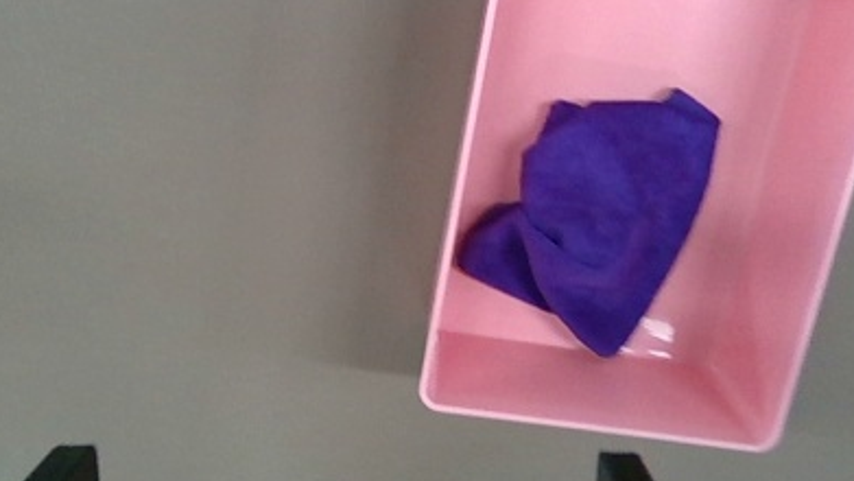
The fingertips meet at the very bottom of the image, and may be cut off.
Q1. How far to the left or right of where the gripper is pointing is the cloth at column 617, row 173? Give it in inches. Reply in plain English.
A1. The arm's lateral step to align the jaws with the cloth at column 617, row 173 is 6.0in right.

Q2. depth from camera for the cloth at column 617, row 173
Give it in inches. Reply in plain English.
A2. In this image, the depth of the cloth at column 617, row 173 is roughly 22.3in.

